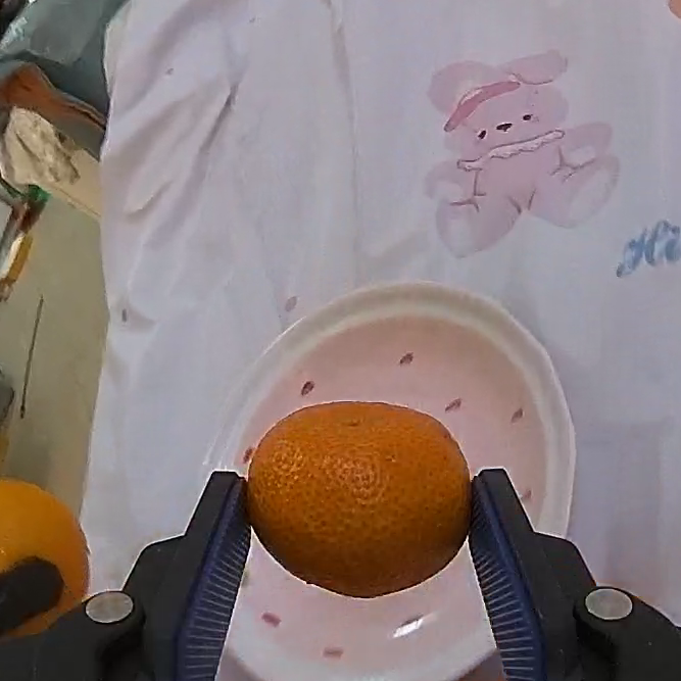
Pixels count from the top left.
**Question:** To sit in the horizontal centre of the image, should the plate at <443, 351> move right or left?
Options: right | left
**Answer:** left

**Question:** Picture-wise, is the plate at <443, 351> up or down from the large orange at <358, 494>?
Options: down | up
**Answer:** up

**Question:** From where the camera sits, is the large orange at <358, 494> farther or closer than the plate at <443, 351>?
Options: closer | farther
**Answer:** closer

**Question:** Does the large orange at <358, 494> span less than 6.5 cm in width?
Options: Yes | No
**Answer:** Yes

